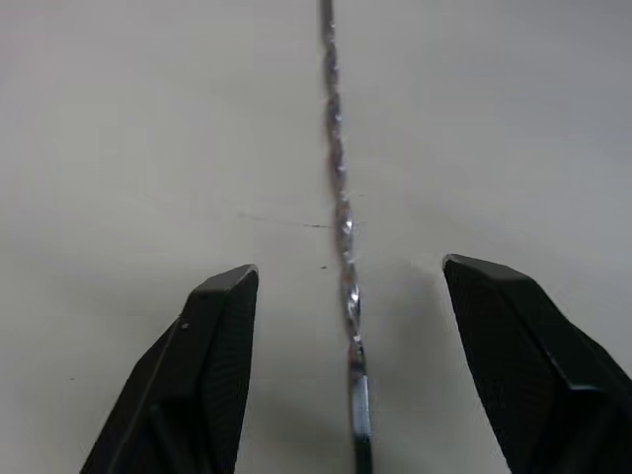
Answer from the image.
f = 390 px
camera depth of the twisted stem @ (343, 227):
11.7cm
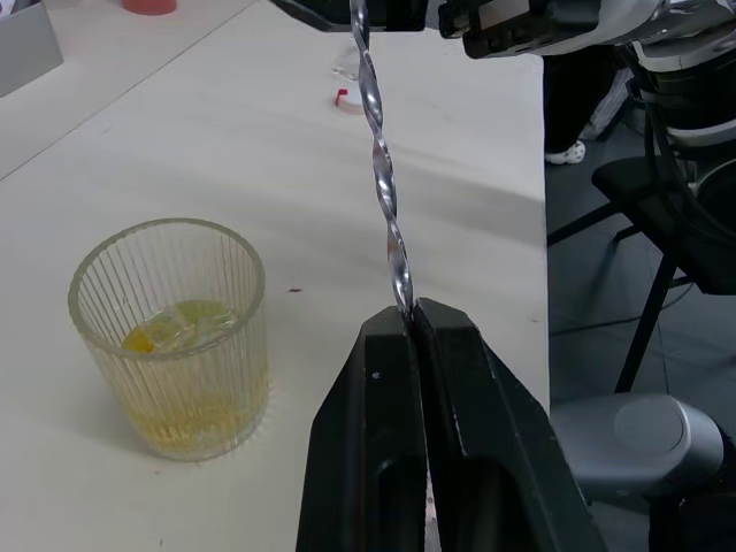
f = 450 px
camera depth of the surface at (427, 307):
8.4cm
